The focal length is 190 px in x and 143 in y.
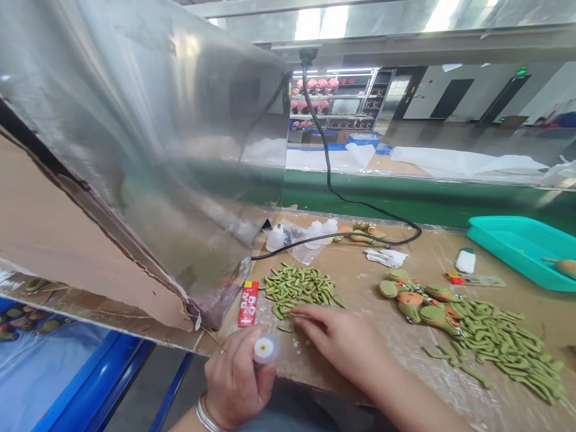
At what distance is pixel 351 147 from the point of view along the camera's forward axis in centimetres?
101.2

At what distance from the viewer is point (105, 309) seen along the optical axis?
0.921 feet

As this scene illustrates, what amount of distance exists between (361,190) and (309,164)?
0.340 meters

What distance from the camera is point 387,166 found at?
3.218 ft

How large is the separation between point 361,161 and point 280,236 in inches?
29.94

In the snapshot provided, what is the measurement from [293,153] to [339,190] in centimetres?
46.3

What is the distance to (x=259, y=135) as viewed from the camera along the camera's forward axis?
374mm

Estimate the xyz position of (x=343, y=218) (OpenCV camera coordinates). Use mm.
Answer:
(152, 9, 552)

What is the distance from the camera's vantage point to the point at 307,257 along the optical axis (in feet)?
1.356

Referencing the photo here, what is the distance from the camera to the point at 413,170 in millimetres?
951

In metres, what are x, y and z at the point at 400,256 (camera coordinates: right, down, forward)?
(0.221, 0.106, 0.411)

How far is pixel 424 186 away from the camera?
79.9cm

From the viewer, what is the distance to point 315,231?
1.333 ft

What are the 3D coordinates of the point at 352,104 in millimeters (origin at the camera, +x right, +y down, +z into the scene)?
(1448, -3410, 4419)

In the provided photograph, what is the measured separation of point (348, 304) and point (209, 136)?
47.3 centimetres

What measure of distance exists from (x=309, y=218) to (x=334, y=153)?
24.71 inches

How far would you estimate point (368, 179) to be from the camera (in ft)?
2.764
